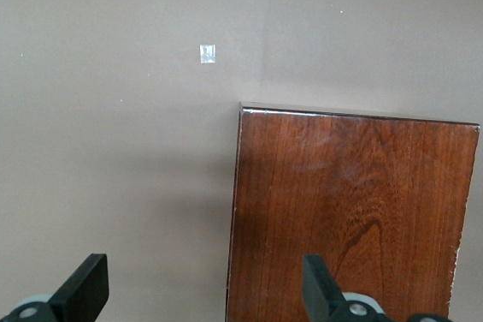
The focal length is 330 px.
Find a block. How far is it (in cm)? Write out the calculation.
Pixel: (364, 191)
Endpoints: (232, 220), (459, 237)
Size in the image = √((459 - 232)² + (237 - 220)²) = 228 px
Actual size ≈ 25.6 cm
Depth = focal length × actual size / size in the image = 330 × 25.6 / 228 = 37.1 cm
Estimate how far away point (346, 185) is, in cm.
36.2
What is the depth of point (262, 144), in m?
0.358
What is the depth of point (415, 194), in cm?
36.3
